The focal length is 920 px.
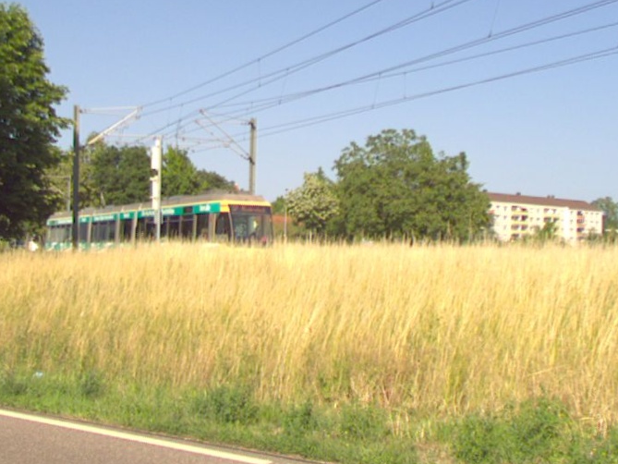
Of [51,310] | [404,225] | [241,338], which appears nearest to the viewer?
[241,338]

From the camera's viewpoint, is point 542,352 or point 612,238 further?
point 612,238

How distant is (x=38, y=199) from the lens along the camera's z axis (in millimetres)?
32150

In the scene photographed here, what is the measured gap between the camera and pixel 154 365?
945 cm

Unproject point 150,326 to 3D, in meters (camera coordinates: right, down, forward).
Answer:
(-1.98, 1.14, 11.28)

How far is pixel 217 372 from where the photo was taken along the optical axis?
9276mm

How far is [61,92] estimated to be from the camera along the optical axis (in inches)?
1331

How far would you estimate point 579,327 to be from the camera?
8.64 meters

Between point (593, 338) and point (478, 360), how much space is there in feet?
3.41

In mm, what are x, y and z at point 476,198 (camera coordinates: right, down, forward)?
(13671, -2713, 79251)

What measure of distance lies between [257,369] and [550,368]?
104 inches

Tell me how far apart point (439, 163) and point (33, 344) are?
70.8 meters

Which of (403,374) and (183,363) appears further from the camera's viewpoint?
(183,363)

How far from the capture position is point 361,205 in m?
78.5

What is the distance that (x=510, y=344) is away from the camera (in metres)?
8.48

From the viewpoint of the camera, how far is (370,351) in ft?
29.7

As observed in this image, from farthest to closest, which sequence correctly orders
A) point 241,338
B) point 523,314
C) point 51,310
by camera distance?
point 51,310 → point 523,314 → point 241,338

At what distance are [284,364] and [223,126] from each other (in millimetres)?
36241

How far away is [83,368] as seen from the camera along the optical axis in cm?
1003

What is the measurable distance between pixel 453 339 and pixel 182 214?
1310 inches

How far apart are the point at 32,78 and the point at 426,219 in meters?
48.3

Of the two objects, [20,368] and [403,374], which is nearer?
[403,374]

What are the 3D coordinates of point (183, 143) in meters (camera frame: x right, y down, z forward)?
(-5.81, -3.96, 42.09)
